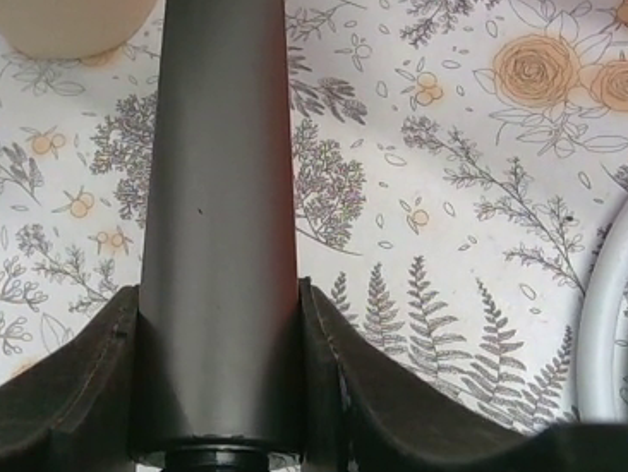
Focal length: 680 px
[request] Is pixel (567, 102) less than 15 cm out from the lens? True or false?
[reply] False
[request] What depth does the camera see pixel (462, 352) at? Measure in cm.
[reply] 32.0 cm, roughly.
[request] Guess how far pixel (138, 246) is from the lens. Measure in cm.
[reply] Estimated at 35.1 cm.
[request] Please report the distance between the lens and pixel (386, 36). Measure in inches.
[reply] It's about 14.1 in away.
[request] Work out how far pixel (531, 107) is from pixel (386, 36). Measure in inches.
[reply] 3.2 in or so.
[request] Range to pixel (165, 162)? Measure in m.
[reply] Roughly 0.136 m.
